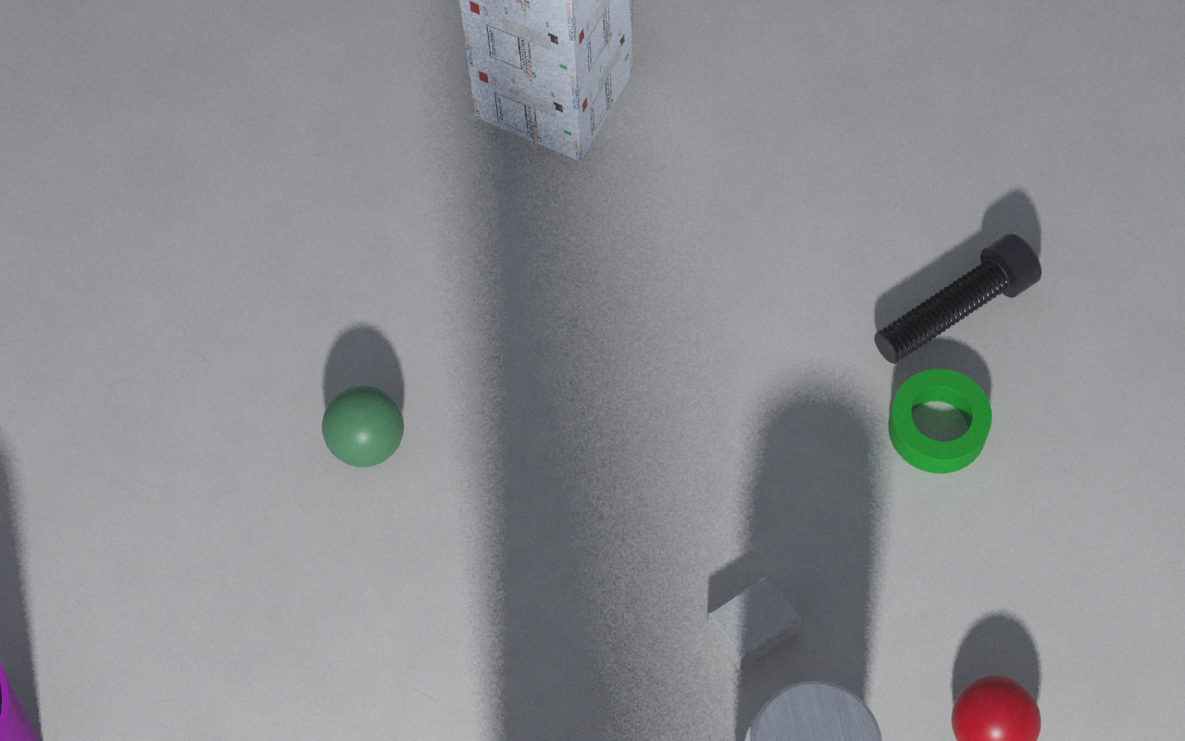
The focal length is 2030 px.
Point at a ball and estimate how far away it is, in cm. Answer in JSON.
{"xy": [363, 426], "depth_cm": 104.0}
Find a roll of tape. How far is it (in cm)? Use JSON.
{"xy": [950, 394], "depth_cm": 107.1}
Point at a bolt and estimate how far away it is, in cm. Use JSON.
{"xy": [963, 296], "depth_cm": 108.4}
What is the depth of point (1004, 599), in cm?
103.4
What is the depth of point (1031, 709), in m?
0.971
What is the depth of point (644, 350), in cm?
110.0
